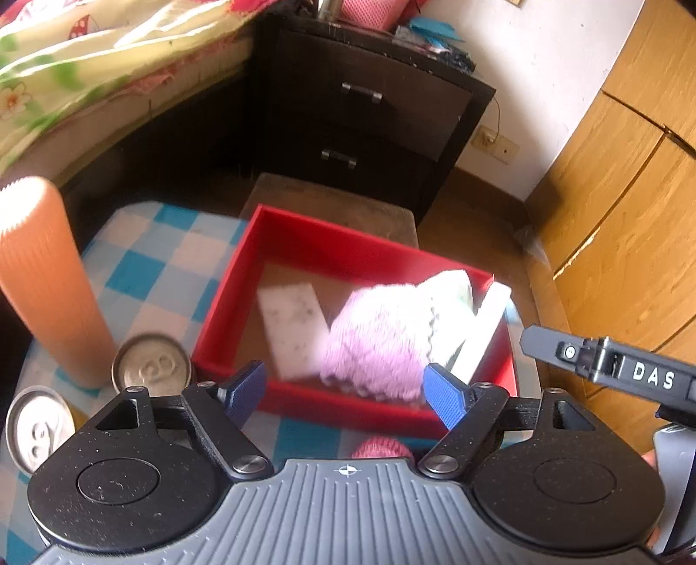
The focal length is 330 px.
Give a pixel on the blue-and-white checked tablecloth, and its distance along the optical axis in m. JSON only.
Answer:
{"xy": [165, 260], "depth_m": 0.311}

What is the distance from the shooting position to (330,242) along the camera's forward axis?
33.6 cm

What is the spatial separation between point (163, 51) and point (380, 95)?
44.1cm

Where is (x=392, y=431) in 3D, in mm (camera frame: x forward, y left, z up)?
(264, -39, -119)

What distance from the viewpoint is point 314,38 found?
20.58 inches

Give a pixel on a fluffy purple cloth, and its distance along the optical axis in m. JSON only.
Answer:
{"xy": [373, 343], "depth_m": 0.283}

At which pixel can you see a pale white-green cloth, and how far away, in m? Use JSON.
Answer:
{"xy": [447, 291], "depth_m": 0.308}

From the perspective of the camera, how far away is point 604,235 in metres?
0.642

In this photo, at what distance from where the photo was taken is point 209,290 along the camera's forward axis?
1.016ft

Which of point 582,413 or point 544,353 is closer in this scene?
point 582,413

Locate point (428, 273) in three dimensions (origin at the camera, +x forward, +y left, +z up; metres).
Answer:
(0.354, -0.090, 0.023)

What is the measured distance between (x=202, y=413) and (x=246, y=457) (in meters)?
0.023

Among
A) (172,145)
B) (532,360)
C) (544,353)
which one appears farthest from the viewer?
(172,145)

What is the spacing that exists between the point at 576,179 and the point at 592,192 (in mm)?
108

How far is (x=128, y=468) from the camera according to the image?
51mm

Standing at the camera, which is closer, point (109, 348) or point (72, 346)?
point (72, 346)

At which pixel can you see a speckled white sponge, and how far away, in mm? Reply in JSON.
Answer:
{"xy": [291, 326], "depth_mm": 292}

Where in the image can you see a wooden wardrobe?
(621, 195)

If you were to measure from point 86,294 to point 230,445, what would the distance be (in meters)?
0.169

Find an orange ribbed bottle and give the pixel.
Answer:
(43, 283)

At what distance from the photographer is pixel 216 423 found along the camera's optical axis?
0.075 meters

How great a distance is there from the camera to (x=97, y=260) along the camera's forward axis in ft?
0.918

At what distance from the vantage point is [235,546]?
38 millimetres
